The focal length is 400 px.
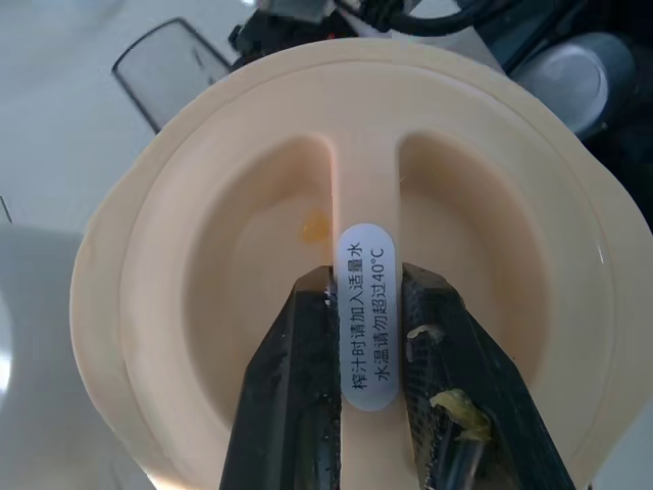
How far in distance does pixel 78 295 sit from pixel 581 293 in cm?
11.9

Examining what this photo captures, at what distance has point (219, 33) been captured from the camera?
30.7cm

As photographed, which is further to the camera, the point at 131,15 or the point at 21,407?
the point at 131,15

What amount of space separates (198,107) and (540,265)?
9.5cm

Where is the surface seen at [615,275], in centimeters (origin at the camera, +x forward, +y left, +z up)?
(9.5, -6.9, -0.7)

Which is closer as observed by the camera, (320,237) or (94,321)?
(94,321)

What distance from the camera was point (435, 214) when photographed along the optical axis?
0.389ft

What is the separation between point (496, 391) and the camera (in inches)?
2.38

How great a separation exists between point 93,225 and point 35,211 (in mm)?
246

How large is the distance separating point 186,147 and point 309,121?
0.104ft

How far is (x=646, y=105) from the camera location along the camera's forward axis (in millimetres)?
310

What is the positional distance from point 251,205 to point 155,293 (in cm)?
3.4

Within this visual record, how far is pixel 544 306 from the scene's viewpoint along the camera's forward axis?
9.7 cm

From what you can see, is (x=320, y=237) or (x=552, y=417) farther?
(x=320, y=237)

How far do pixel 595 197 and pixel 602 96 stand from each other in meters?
0.293

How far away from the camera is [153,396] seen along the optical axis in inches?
3.59

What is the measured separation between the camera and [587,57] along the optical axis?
322 mm

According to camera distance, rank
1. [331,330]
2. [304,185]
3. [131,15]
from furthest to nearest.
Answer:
[131,15] → [304,185] → [331,330]

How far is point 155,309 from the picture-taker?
0.094m

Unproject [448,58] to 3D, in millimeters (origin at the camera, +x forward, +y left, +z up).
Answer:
(106, -32, 50)

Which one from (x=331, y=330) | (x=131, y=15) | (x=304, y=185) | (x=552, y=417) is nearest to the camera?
(x=331, y=330)

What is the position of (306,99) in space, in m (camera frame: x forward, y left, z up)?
(0.103, 0.005, 0.037)

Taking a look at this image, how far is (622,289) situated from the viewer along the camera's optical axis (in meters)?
0.094
